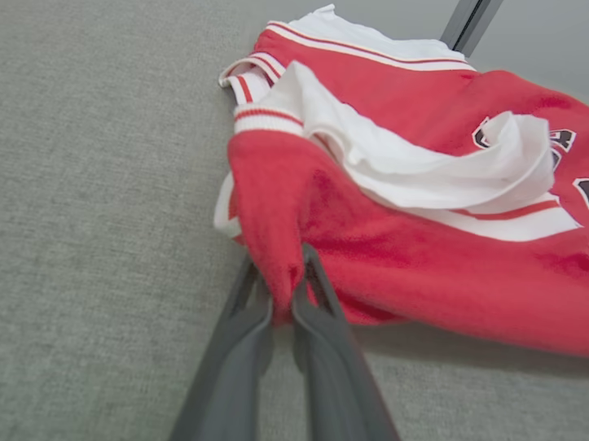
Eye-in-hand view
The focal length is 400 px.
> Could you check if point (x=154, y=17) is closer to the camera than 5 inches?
No.
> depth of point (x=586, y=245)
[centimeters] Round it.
Around 17 centimeters.
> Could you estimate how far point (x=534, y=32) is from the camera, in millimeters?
Around 671 millimeters.
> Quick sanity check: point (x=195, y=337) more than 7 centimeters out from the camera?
Yes.
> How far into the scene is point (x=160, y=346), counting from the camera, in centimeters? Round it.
Around 12 centimeters.
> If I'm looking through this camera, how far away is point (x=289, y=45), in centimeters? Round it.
Around 25 centimeters.
